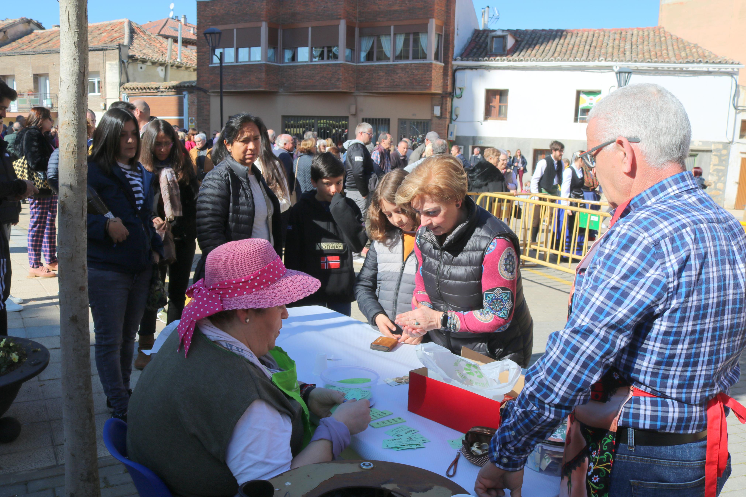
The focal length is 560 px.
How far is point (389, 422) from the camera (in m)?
2.088
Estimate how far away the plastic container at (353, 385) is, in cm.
245.1
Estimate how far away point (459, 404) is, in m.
2.031
